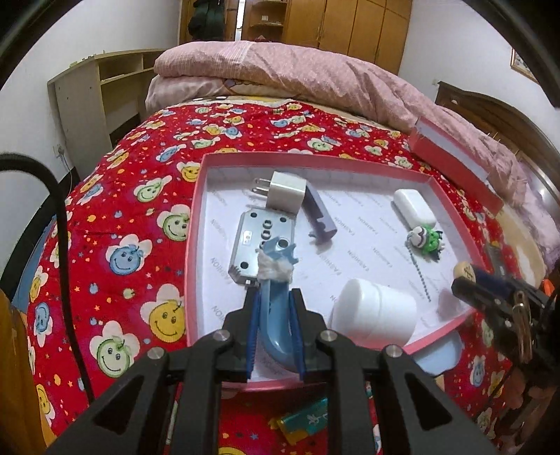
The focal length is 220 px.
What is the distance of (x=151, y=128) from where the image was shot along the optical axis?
1.010 feet

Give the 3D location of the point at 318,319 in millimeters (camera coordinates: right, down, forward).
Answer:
(21, 36, 90)

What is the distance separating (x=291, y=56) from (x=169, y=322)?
798mm

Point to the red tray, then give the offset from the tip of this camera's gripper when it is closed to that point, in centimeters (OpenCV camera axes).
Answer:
(196,224), offset (-4.9, -4.5, 0.6)

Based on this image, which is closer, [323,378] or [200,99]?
[323,378]

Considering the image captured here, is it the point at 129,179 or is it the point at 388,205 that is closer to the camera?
the point at 129,179

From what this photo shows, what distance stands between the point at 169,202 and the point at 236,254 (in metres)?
0.080

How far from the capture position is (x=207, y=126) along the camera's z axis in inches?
12.02

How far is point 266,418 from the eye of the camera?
0.095 metres

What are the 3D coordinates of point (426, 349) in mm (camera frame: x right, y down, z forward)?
(115, 82, 113)

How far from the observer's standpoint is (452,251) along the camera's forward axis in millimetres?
190

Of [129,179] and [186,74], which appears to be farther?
[186,74]

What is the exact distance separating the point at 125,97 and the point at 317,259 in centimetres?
198.2

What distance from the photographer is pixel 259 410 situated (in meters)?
0.098

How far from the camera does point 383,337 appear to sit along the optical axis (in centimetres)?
9.7

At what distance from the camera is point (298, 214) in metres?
0.184

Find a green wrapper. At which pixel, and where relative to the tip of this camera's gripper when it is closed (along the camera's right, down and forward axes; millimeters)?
(304, 420), offset (19, 68, -42)

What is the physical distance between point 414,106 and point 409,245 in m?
0.715

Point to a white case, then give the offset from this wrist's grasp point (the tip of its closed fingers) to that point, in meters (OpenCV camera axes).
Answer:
(414, 207), offset (0.151, -0.069, 0.057)

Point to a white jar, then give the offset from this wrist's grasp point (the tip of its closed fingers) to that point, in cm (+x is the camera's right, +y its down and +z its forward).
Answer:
[374, 315], offset (5.4, 0.5, -3.2)

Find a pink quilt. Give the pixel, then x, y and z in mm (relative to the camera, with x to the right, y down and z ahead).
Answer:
[315,81], at (137, -491, 523)

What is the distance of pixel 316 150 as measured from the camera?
260 millimetres

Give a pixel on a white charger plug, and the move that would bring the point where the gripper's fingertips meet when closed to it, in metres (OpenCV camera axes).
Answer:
[287, 190], offset (0.013, -0.072, 0.033)
